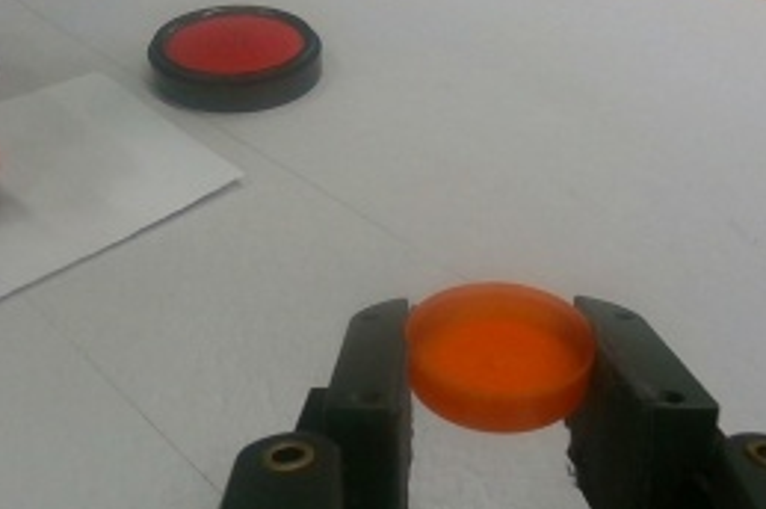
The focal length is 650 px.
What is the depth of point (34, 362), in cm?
16.4
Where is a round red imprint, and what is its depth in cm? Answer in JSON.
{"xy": [223, 42], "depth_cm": 26.2}
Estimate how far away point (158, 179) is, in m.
0.217
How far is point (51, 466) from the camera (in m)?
0.145
